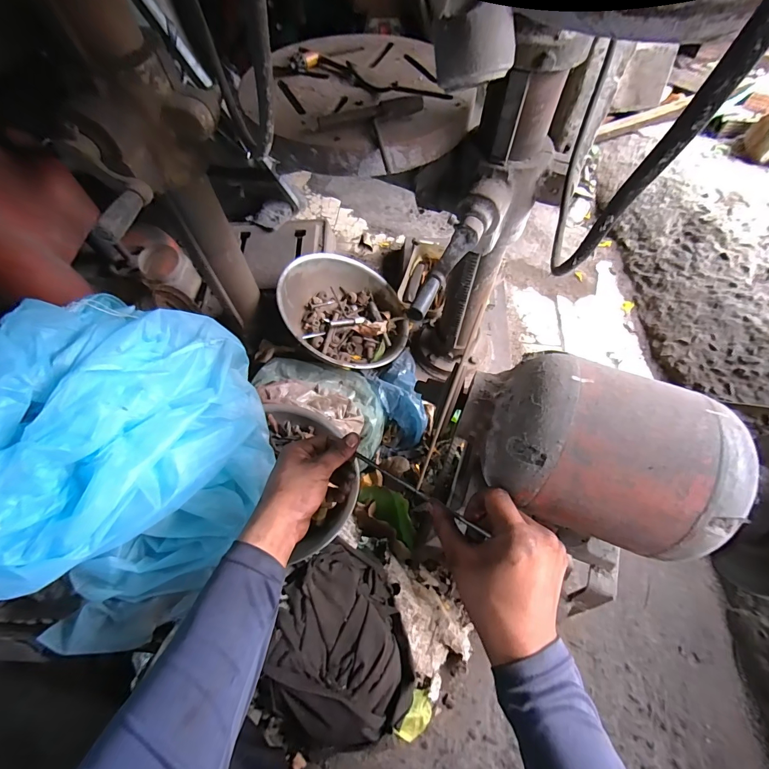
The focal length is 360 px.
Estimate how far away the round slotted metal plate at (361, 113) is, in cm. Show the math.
Edges: (273, 104), (475, 104)
Actual size ≈ 24.7 cm
Apparent size = 475 − 273 = 202 px
Distance from the camera = focal length × actual size ÷ apparent size = 360 × 24.7 ÷ 202 = 44.0 cm
